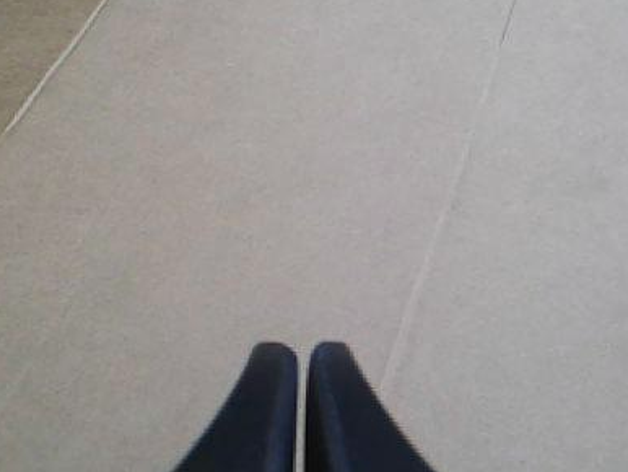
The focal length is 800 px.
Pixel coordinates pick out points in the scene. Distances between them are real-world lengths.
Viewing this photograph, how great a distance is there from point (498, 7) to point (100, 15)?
18.6cm

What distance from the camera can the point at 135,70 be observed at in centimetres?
35.6

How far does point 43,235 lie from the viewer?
0.313 m

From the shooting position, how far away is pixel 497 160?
315 millimetres

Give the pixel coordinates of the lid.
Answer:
(262, 161)

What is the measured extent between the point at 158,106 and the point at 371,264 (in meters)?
0.121

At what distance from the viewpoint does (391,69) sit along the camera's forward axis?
34.5cm

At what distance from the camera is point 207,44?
361 mm

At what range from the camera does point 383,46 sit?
13.87 inches

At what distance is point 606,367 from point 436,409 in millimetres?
57

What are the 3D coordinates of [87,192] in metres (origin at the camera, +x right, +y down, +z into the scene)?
(-0.092, -0.017, 0.322)

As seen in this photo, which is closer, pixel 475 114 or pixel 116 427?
pixel 116 427

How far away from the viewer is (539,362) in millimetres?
271

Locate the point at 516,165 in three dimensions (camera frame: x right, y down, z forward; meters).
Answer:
(0.078, -0.028, 0.313)

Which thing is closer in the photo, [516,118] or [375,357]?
[375,357]

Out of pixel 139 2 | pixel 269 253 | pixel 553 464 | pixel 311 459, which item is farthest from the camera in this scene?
pixel 139 2

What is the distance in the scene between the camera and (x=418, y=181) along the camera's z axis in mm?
313

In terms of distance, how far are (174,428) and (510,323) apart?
0.118 meters
